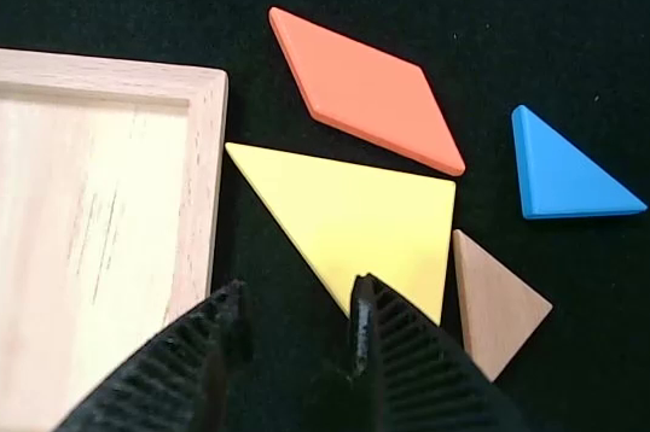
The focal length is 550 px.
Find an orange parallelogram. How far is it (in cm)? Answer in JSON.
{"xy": [365, 89], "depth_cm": 16.7}
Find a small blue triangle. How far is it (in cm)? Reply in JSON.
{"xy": [567, 168], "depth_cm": 16.3}
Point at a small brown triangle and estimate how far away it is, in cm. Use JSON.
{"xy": [493, 302], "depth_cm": 15.8}
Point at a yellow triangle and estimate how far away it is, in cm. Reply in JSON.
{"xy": [367, 229], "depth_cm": 16.0}
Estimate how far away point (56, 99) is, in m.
0.167
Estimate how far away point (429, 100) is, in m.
0.168
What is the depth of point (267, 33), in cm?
17.4
